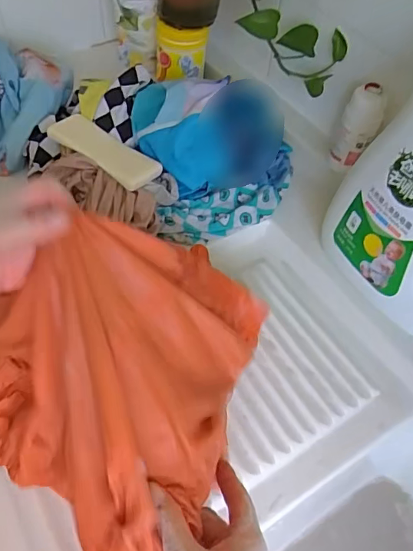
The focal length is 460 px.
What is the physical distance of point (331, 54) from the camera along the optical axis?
0.57 meters

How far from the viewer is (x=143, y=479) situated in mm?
275

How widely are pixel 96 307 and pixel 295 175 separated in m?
0.38

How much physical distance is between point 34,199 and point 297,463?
0.31m

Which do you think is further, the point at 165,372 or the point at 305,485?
the point at 305,485

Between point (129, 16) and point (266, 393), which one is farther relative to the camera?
point (129, 16)

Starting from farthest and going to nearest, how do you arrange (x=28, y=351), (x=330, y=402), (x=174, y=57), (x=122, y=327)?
(x=174, y=57), (x=330, y=402), (x=28, y=351), (x=122, y=327)

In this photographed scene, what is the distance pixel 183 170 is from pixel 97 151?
3.87 inches

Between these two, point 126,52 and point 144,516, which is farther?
point 126,52

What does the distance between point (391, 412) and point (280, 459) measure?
12.9 cm

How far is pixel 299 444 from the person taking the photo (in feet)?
1.36

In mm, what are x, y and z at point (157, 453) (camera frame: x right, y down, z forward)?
(-33, 119, 304)

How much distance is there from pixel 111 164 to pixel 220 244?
151 mm

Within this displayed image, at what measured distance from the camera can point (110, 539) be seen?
0.948 feet

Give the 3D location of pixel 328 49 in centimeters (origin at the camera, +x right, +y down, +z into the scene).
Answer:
(14.6, -27.1, 57.9)

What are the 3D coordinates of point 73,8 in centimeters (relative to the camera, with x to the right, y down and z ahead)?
(-20.8, -41.6, 73.8)

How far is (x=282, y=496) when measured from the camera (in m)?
0.39

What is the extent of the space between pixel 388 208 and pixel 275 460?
0.25 meters

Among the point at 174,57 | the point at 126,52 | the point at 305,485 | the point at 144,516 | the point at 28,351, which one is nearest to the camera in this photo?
the point at 144,516

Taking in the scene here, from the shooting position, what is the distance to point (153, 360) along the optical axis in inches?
12.72

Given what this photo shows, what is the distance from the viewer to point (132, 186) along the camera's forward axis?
19.43 inches

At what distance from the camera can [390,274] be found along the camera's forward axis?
45.2cm

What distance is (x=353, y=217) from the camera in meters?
0.47
